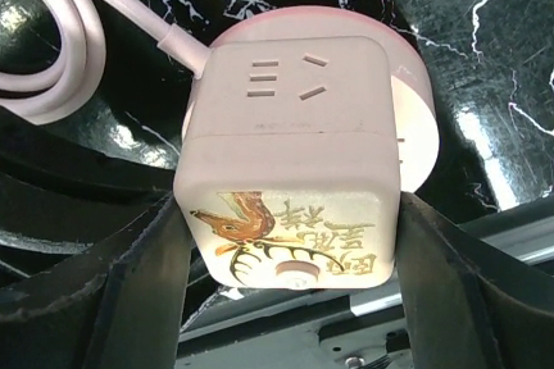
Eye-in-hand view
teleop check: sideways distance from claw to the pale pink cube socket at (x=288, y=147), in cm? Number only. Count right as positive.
-0.1
